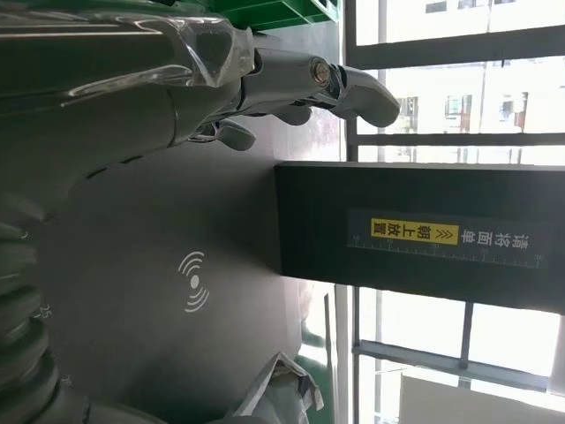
As far as I can tell, pixel (481, 190) is 38.3 cm from the camera.
Pixel (343, 221) appears at a camera distance of 45.9 cm.
Pixel (564, 244) lies at roughly 36.1 cm from the camera.
Pixel (561, 230) appears at a camera distance of 35.9 cm.
